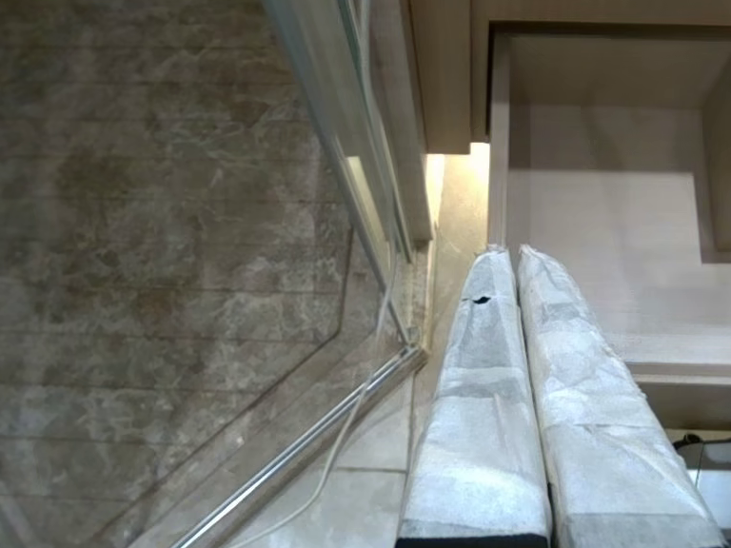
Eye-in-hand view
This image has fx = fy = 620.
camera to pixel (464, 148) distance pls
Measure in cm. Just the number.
74.8
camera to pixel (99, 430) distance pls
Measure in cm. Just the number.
87.3
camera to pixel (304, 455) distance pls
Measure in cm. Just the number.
81.5
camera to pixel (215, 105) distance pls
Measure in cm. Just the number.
106.8
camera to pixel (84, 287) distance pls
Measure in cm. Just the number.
96.1
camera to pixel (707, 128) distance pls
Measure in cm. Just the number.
64.8
